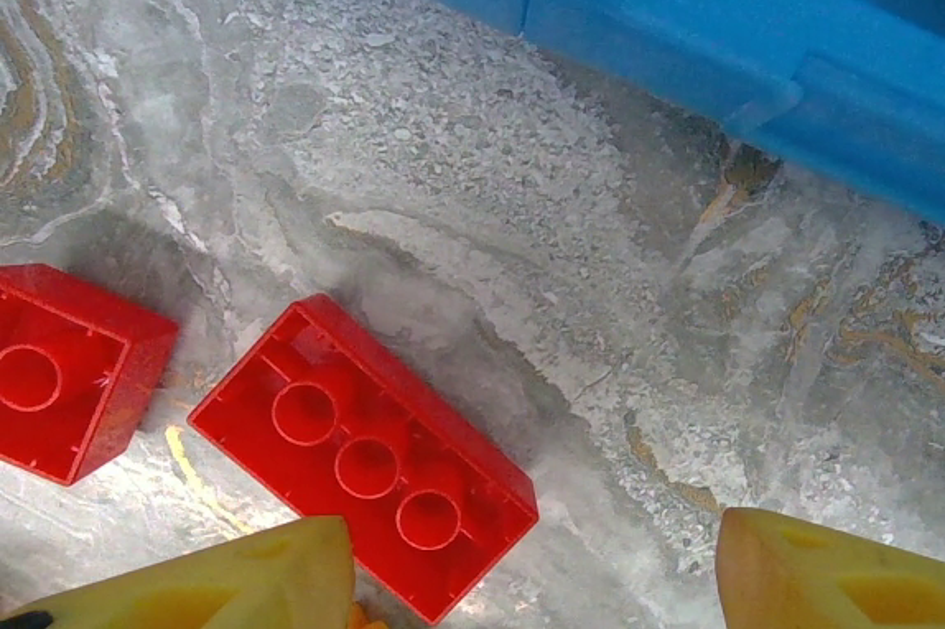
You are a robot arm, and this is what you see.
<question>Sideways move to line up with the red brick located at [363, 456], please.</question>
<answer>3.4 centimetres to the left</answer>
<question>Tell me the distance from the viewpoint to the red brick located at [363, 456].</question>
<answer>13.0 centimetres</answer>
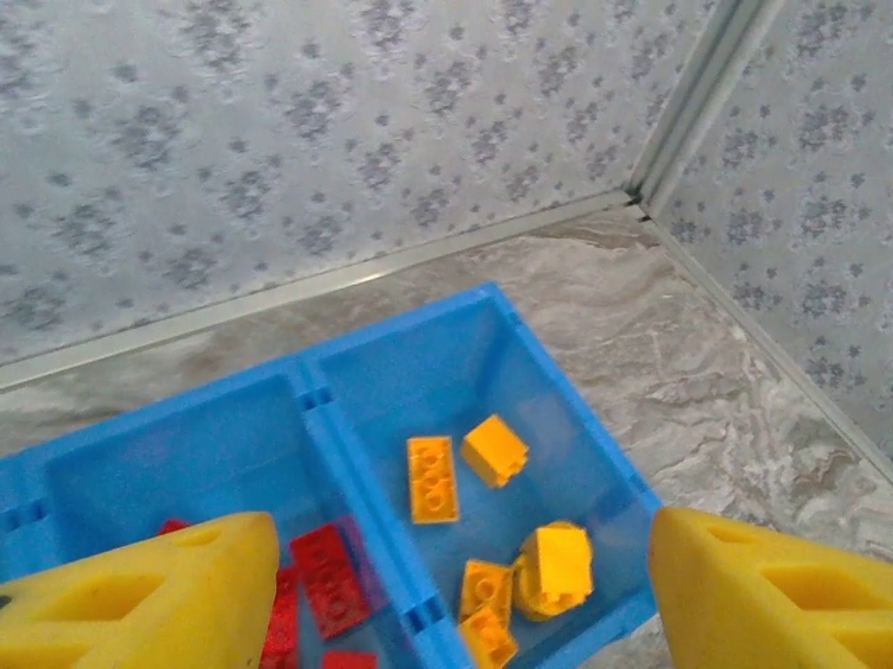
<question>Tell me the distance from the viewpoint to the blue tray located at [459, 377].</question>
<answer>46.6 centimetres</answer>
